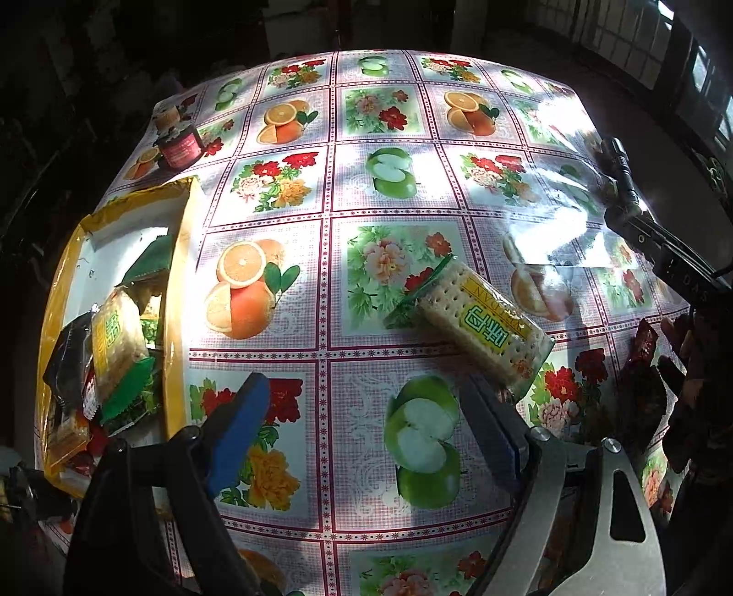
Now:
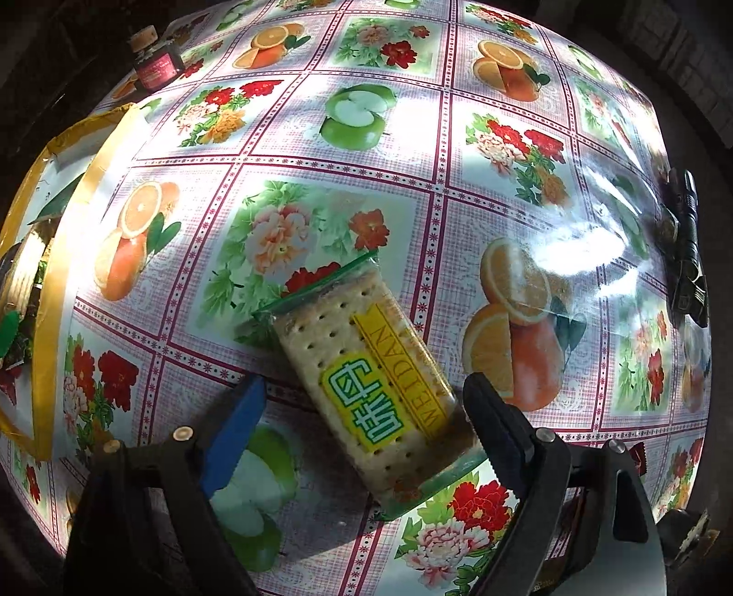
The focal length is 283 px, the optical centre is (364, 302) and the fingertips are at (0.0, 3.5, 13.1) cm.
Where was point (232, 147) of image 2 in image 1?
[312, 207]
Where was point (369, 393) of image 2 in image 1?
[486, 321]
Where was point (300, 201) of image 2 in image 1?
[389, 236]
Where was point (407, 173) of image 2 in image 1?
[443, 206]
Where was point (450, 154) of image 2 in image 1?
[460, 189]
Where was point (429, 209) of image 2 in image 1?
[465, 225]
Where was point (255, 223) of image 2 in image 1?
[365, 255]
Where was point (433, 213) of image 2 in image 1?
[467, 227]
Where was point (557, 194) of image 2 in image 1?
[528, 195]
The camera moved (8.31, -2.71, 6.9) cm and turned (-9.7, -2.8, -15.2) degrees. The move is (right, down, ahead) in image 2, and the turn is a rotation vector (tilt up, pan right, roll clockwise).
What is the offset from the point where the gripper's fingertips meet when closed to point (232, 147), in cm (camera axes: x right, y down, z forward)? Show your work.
In image 1: (312, 207)
Lens distortion: too large to triangulate
Estimated depth ≈ 15.5 cm
Right of the camera ≈ -8.9 cm
Down from the camera ≈ -10.5 cm
From the fingertips = (right, down, depth) − fingertips = (-8.9, -10.5, 15.5) − (0.0, 3.5, 13.1) = (-8.9, -14.0, 2.4) cm
Is that point where the fingertips would close? no
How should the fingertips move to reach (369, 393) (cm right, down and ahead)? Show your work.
In image 1: (486, 321)
Lens distortion: too large to triangulate
Estimated depth ≈ 9.8 cm
Right of the camera = (x − centre x) × depth / focal length = (369 − 364) × 9.8 / 283 = 0.2 cm
Down from the camera = (y − centre y) × depth / focal length = (393 − 302) × 9.8 / 283 = 3.2 cm
From the fingertips = (right, down, depth) − fingertips = (0.2, 3.2, 9.8) − (0.0, 3.5, 13.1) = (0.2, -0.3, -3.3) cm
Is that point where the fingertips would close? maybe
